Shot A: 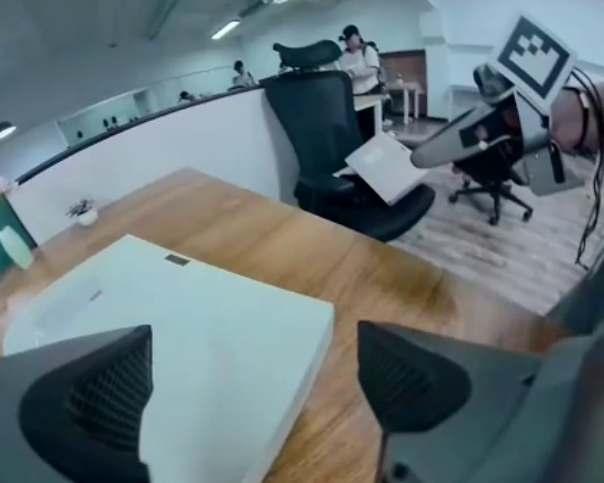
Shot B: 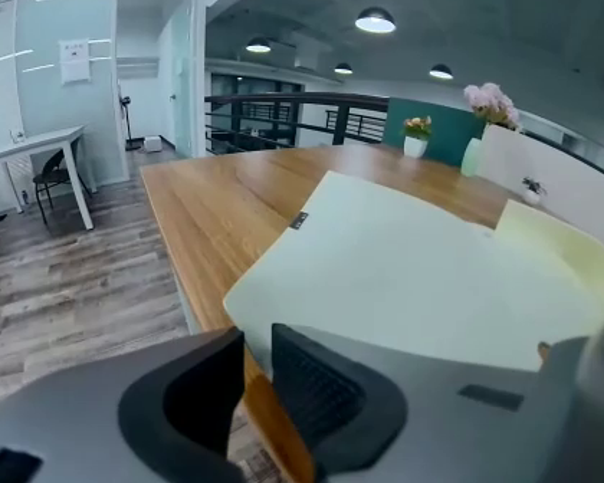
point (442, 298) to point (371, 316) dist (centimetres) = 7.1
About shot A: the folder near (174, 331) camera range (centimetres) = 12.9
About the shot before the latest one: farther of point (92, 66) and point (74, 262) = point (92, 66)
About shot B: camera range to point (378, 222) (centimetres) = 26.7
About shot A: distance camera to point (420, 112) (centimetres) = 361.4
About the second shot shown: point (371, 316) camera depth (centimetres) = 15.6
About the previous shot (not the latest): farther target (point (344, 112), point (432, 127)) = point (432, 127)
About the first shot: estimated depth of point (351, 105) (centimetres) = 105.8
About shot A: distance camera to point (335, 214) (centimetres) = 90.2
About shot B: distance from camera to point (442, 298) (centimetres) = 17.4
